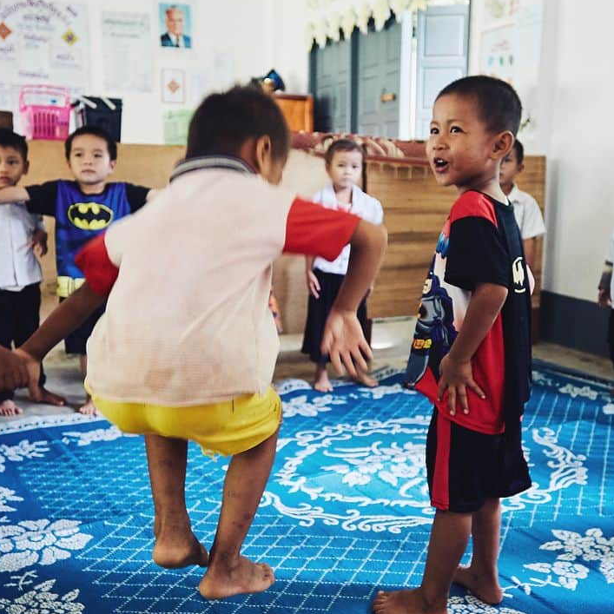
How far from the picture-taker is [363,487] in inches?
90.9

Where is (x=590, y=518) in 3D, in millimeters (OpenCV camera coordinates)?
(786, 586, 2075)

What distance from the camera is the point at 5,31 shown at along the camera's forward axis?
23.6ft

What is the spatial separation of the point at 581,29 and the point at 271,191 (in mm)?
3951

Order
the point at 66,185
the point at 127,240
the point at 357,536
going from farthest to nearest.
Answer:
1. the point at 66,185
2. the point at 357,536
3. the point at 127,240

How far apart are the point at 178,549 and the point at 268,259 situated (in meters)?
0.53

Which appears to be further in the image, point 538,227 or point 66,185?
point 538,227

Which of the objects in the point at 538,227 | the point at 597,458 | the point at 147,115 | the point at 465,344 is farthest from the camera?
the point at 147,115

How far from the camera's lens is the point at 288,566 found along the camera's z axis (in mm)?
1795

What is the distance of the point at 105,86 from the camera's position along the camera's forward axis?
300 inches

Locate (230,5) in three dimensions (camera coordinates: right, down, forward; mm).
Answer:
(-787, -3118, 7975)

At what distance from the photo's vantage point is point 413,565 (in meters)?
1.80

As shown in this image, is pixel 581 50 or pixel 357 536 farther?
pixel 581 50

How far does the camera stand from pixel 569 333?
4.52 metres

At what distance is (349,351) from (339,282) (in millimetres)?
2380

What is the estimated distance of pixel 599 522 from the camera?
2.05 m

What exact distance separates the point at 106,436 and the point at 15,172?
1.15 metres

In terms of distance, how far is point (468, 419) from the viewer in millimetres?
1427

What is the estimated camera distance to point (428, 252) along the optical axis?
4.29 metres

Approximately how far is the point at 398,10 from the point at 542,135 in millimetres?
2004

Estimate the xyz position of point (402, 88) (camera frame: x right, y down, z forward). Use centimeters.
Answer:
(78, -179, 623)

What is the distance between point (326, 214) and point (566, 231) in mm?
3773

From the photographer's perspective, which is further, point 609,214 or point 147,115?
point 147,115
